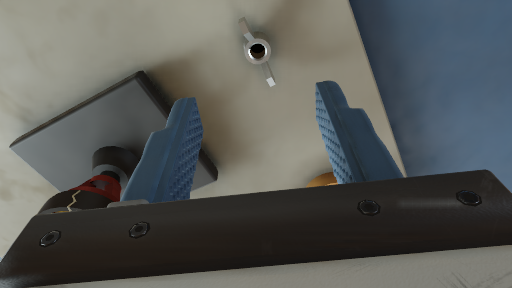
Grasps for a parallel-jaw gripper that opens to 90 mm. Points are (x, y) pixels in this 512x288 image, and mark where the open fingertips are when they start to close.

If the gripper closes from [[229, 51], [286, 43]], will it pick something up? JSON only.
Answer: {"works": true}

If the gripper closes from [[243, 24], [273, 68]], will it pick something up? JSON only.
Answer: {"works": false, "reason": "too_narrow"}

